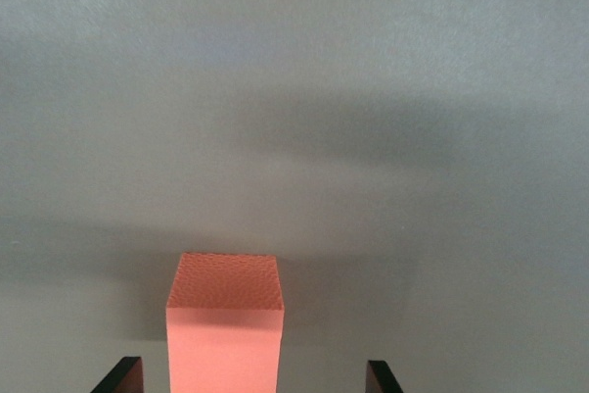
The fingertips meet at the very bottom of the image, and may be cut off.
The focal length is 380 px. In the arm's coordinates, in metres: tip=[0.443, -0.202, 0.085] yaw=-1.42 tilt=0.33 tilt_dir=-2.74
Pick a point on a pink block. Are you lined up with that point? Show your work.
Pink block: pixel (224, 304)
Spot straight below the gripper: (253, 326)
Error right in the image ≈ -0.014 m
Error up in the image ≈ 0.012 m
Image right, in the arm's axes = (cos(yaw), sin(yaw)) = (cos(-1.42), sin(-1.42)) = (0.150, -0.989)
Image up, in the arm's axes = (-sin(yaw), cos(yaw)) = (0.989, 0.150)
Move = error right · image right + error up · image up = -0.014 · (0.150, -0.989) + 0.012 · (0.989, 0.150) = (0.010, 0.016) m
Target = tip + move = (0.443, -0.202) + (0.010, 0.016) = (0.453, -0.186) m
Distance to move = √(0.010² + 0.016²) = 0.019 m
Lined up (within 0.02 m)? 0.019 < 0.02, so yes
